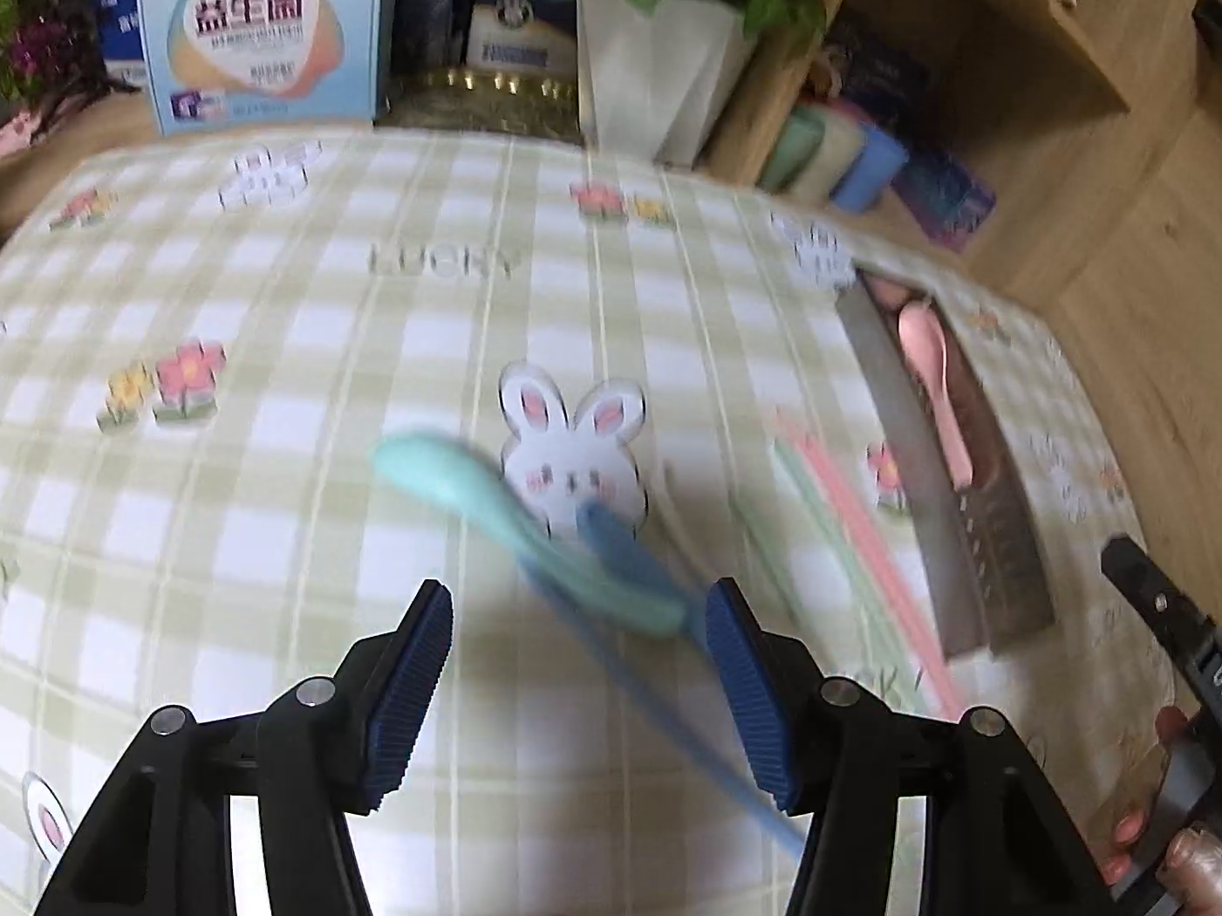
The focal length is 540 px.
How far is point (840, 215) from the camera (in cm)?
52.7
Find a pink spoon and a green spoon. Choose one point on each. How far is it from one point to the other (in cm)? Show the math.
Pink spoon: at (920, 331), depth: about 35.3 cm
Green spoon: at (426, 465), depth: about 22.9 cm
Gap in the image plane: about 35.1 cm
Depth gap = 35.3 - 22.9 = 12.4 cm
Distance = sqrt(gap in the image plane^2 + depth gap^2) = sqrt(35.1^2 + 12.4^2) = 37.2 cm
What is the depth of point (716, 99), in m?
0.39
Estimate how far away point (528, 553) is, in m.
0.22
